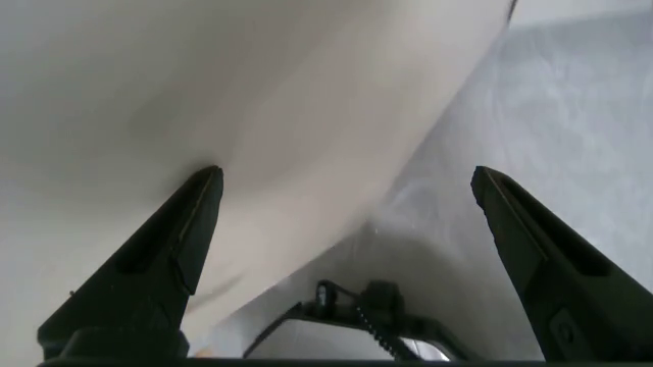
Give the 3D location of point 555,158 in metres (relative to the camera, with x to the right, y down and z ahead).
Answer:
(0.411, -0.044, 0.587)

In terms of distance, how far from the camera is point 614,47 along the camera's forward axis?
1.801ft

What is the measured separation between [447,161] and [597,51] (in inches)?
11.89

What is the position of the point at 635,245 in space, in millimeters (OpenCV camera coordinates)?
(514, 103, 545)

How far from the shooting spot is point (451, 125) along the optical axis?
659mm

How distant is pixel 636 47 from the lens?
0.537 m

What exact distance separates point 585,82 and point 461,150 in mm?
227

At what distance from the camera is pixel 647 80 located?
0.532m

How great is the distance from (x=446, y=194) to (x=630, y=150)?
0.298 m

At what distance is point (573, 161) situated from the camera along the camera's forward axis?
0.576 m

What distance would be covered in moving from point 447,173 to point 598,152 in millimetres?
247

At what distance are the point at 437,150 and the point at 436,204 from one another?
0.109 m

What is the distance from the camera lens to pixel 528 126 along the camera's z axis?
1.981 ft

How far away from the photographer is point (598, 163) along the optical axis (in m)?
0.562

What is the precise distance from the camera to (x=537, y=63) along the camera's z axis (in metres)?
0.596

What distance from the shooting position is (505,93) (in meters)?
0.618

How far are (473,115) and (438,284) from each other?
0.343 metres

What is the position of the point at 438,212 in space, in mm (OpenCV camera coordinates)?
(229, 60, 670)
